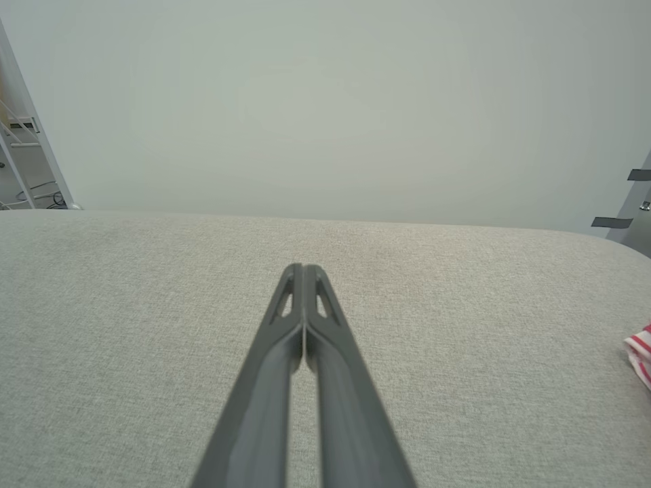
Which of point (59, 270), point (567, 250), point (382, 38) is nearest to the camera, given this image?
point (59, 270)

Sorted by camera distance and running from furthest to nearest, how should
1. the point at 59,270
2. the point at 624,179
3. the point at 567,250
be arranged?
the point at 624,179
the point at 567,250
the point at 59,270

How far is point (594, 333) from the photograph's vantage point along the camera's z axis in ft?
0.962

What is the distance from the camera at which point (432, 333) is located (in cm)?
28.1

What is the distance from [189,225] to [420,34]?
442 mm

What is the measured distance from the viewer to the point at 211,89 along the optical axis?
22.90 inches

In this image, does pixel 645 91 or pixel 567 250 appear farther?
pixel 645 91

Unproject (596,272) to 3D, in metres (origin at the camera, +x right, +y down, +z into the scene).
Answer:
(0.288, 0.031, 0.374)

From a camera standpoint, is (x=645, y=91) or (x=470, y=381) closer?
(x=470, y=381)

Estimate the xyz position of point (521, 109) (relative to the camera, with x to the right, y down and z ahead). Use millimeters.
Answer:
(309, -214, 548)

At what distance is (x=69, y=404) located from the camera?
0.213 m

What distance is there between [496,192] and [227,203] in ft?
1.743

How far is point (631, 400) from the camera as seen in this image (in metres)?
0.240

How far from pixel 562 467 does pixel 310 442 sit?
0.149m

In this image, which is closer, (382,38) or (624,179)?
(382,38)

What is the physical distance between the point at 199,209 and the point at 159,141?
0.164m

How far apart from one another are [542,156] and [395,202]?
0.825 ft

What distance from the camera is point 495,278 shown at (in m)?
0.352

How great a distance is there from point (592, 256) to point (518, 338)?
20.6 centimetres

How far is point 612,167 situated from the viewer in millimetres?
582

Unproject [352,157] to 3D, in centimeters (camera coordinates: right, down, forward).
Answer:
(4.9, -16.1, 62.3)

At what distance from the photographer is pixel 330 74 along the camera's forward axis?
54.7 cm

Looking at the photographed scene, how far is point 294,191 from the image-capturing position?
2.218ft
